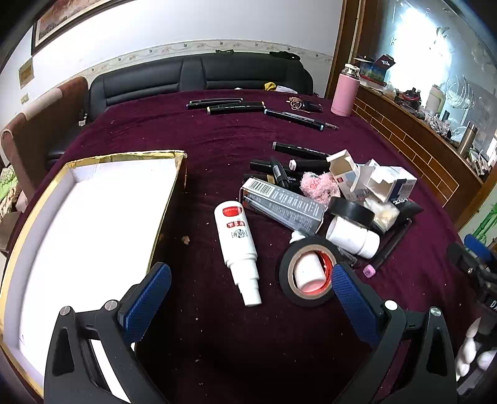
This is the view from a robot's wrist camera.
Compute the real length of the silver carton seen at (284, 205). I need it in mm.
approx. 93 millimeters
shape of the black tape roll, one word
Ring
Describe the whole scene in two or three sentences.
A table covered in dark maroon cloth holds a cluster of black pens or markers, small cartons, a roll of black tape, white bottles and a pink bottle. A large white, gold-edged box or tray sits on the left, with black gripper jaws with blue pads at the bottom. Behind the table are a black sofa, a pale wall and a wooden cabinet with a mirror.
Please tell me the depth of the gold-edged box seen at (93, 224) as seen from the camera. I need it in mm.
approx. 172 millimeters
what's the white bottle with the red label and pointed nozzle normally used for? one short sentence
It's for squeezing out a liquid such as glue through the narrow nozzle.
